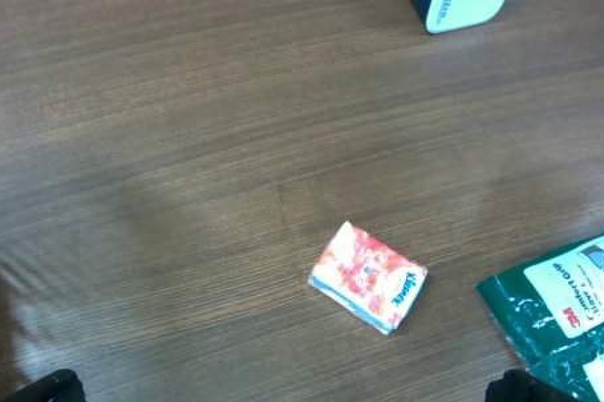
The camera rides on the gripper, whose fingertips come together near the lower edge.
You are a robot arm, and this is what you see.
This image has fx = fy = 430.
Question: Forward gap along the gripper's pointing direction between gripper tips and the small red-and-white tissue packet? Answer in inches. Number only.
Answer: 8.0

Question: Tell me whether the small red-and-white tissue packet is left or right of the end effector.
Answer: right

